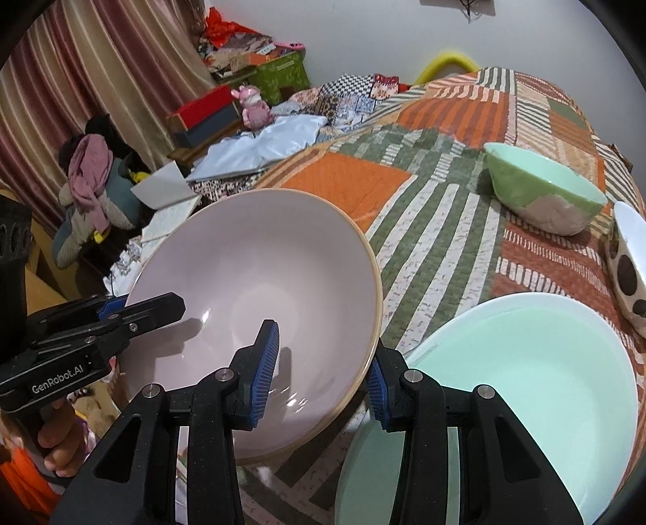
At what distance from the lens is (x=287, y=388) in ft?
0.41

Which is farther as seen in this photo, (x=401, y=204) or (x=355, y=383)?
(x=401, y=204)

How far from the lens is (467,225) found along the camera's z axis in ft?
0.58

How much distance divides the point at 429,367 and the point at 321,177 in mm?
221

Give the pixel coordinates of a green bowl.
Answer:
(544, 189)

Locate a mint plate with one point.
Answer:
(525, 383)

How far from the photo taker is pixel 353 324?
0.11m

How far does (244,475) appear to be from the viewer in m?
0.10

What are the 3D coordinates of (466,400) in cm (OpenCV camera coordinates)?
(5.0, 4.4, 6.4)

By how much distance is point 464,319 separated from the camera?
0.354 feet

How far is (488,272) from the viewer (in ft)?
0.46

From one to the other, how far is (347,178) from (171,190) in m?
0.57

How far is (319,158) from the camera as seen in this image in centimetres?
28.8

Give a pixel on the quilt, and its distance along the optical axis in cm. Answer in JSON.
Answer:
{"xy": [443, 226], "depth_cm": 18.3}

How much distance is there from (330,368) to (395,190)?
0.18 m

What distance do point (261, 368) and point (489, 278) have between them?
0.15 metres

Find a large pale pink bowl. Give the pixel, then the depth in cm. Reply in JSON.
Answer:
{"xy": [262, 290], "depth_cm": 16.8}

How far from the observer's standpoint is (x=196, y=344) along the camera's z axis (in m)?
0.16

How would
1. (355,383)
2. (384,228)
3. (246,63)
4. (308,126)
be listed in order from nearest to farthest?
1. (355,383)
2. (384,228)
3. (308,126)
4. (246,63)

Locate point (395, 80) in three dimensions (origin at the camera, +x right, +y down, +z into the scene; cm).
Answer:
(31.0, -72.4, 72.6)

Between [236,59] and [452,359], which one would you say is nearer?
[452,359]
